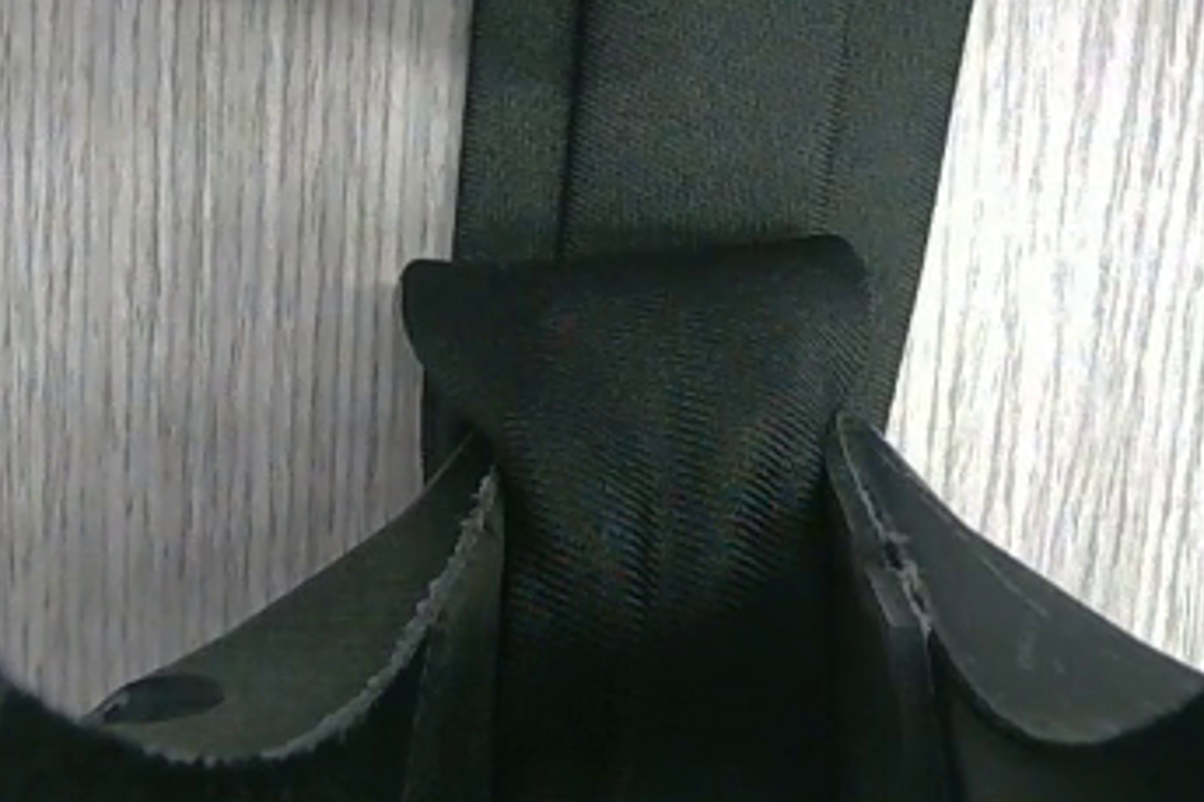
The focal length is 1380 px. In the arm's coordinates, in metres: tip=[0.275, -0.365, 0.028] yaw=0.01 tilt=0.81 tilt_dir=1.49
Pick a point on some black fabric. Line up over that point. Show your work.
Black fabric: pixel (656, 401)
Spot straight below the gripper: (686, 438)
Gap right in the picture ≈ -0.004 m
Gap up in the picture ≈ 0.006 m
Picture right, in the arm's axes = (cos(yaw), sin(yaw)) = (cos(0.01), sin(0.01)) = (1.000, 0.010)
Picture up, in the arm's axes = (-sin(yaw), cos(yaw)) = (-0.010, 1.000)
Move = gap right · picture right + gap up · picture up = -0.004 · (1.000, 0.010) + 0.006 · (-0.010, 1.000) = (-0.004, 0.006) m
Target = tip + move = (0.275, -0.365) + (-0.004, 0.006) = (0.271, -0.359) m
Distance to move = √((-0.004)² + 0.006²) = 0.007 m
Already lined up (within 0.02 m)? 0.007 < 0.02, so yes
